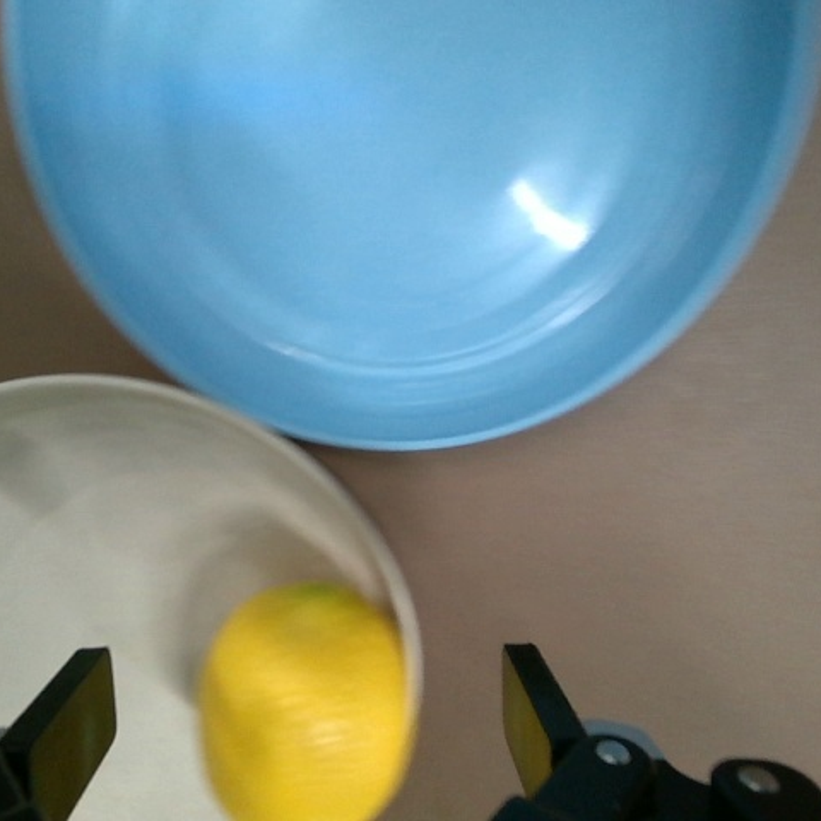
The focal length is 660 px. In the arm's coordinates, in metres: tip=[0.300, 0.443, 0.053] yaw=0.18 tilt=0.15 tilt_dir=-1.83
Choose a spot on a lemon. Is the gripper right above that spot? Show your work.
Lemon: pixel (308, 698)
Spot straight below the gripper: (316, 618)
Error right in the picture ≈ -0.001 m
Error up in the picture ≈ -0.015 m
Picture right, in the arm's axes = (cos(yaw), sin(yaw)) = (cos(0.18), sin(0.18)) = (0.984, 0.179)
Picture up, in the arm's axes = (-sin(yaw), cos(yaw)) = (-0.179, 0.984)
Move = error right × picture right + error up × picture up = -0.001 × (0.984, 0.179) + (-0.015) × (-0.179, 0.984) = (0.002, -0.015) m
Target = tip + move = (0.300, 0.443) + (0.002, -0.015) = (0.302, 0.428) m
Length of the move = √(0.002² + (-0.015)²) = 0.015 m
Lined up (within 0.02 m)? 0.015 < 0.02, so yes
